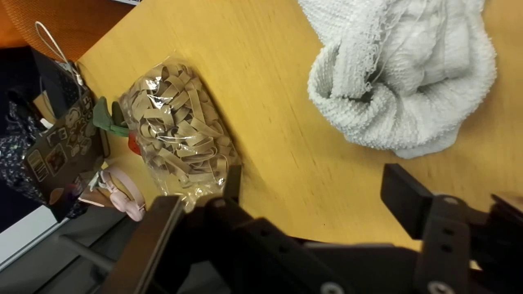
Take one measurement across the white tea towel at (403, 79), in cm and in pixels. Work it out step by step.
Physical size ~ 13.4 cm
Edge pixels: (309, 79), (494, 79)
Size in pixels = 494 - 309 = 185 px
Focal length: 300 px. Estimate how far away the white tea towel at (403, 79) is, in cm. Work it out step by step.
Depth = focal length * physical size / size in pixels = 300 * 13.4 / 185 = 21.7 cm
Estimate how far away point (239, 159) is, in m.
0.491
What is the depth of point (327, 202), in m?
0.442
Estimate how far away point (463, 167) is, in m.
0.297
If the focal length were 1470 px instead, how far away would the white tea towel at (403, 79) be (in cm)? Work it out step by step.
Depth = focal length * physical size / size in pixels = 1470 * 13.4 / 185 = 106.5 cm
